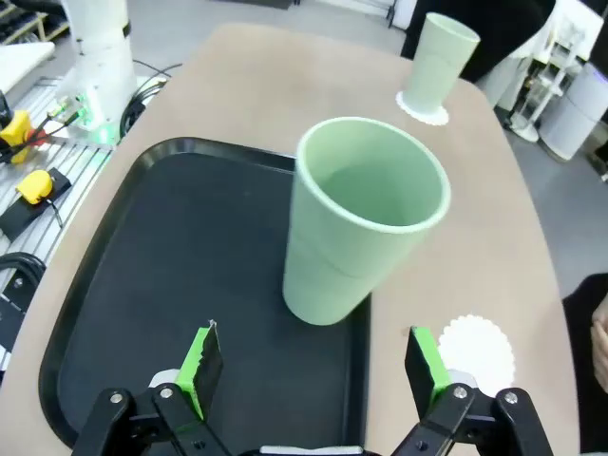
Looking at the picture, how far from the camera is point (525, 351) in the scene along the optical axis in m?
0.313

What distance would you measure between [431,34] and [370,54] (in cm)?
22.7

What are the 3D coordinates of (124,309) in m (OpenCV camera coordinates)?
(-0.155, 0.059, 0.263)

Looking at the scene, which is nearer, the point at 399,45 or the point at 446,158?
the point at 446,158

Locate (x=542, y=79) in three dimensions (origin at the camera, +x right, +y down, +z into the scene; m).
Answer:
(1.817, -1.237, 1.988)

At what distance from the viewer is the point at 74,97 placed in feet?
1.655

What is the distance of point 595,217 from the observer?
1.974 metres

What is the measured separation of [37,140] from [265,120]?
441 millimetres

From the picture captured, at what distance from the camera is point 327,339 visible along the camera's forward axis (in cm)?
28.4

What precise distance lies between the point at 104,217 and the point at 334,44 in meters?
0.560

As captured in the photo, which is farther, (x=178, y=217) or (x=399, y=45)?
(x=399, y=45)

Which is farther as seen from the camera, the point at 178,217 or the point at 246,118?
the point at 246,118

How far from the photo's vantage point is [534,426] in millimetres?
70

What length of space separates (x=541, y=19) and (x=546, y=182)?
1.425 meters

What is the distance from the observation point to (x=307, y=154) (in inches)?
7.36

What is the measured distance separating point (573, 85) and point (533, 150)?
680mm

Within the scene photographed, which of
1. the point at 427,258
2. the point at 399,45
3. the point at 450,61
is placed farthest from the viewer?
the point at 399,45

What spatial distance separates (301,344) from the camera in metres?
0.277

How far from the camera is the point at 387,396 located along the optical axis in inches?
10.48

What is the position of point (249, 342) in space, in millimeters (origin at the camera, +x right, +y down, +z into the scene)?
(-46, 83, 270)

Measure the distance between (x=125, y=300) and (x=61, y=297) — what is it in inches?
2.58

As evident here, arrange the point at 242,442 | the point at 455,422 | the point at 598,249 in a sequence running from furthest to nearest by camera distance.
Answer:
the point at 598,249
the point at 242,442
the point at 455,422

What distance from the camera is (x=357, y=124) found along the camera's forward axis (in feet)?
0.664
